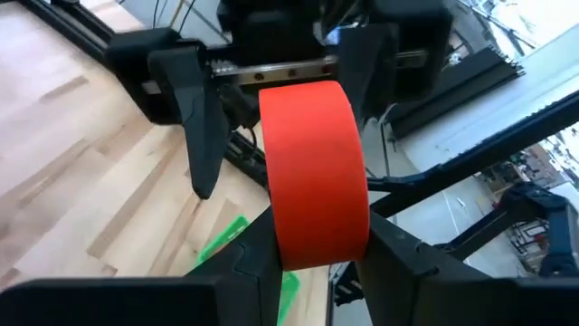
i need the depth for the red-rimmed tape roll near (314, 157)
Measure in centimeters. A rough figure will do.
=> 8 cm, roughly.
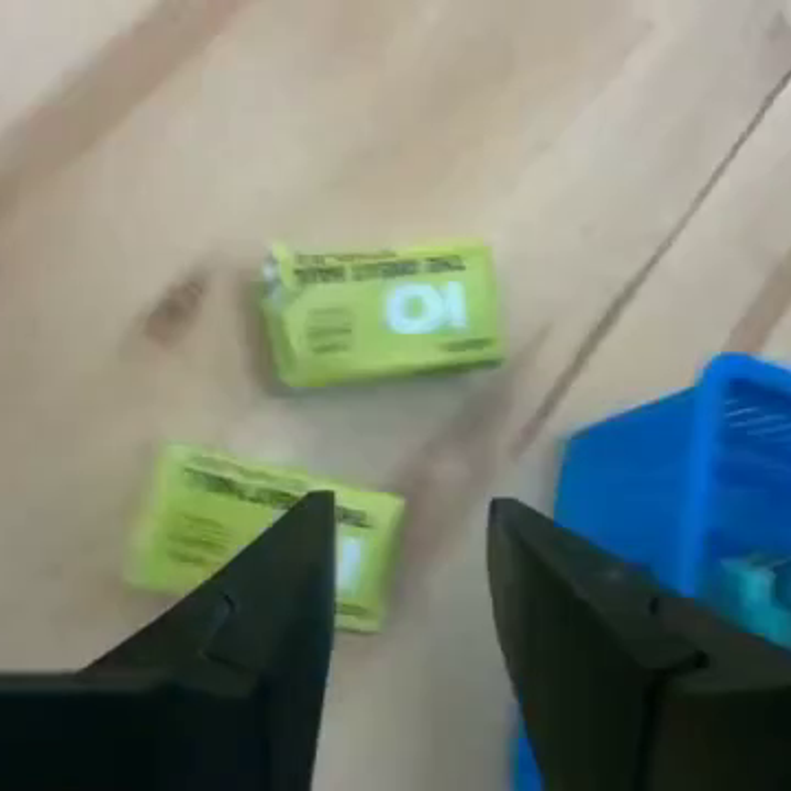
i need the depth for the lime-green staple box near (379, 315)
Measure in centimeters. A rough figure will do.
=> 19 cm, roughly.
